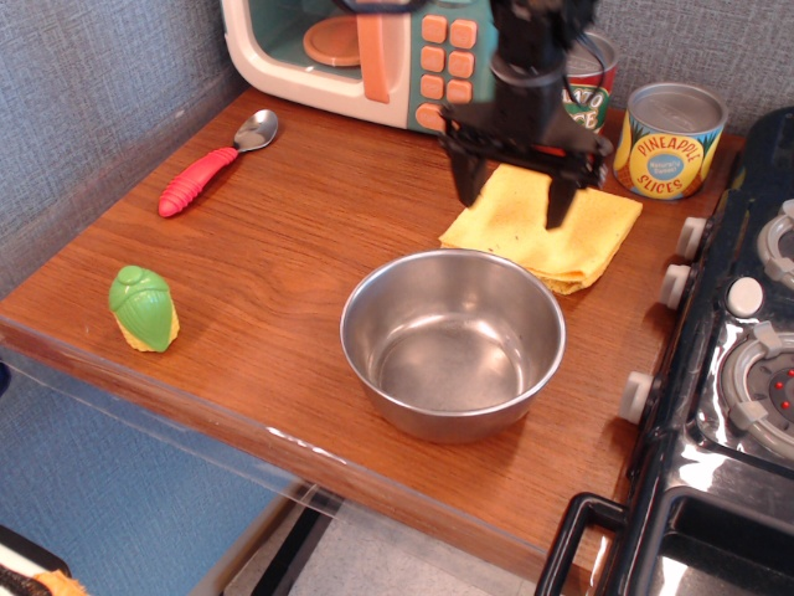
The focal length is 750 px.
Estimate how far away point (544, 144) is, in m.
0.426
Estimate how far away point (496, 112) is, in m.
0.422
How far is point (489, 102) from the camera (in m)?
0.449
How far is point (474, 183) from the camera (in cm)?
48.2
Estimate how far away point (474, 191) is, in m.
0.488
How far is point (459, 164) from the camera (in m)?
0.461
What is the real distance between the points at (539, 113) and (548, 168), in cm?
4.4
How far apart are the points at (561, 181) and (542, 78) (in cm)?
7.0
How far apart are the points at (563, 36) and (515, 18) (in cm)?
2.6
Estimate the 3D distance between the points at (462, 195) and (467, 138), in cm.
4.3
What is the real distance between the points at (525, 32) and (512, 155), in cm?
8.9
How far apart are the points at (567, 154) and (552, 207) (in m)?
0.033
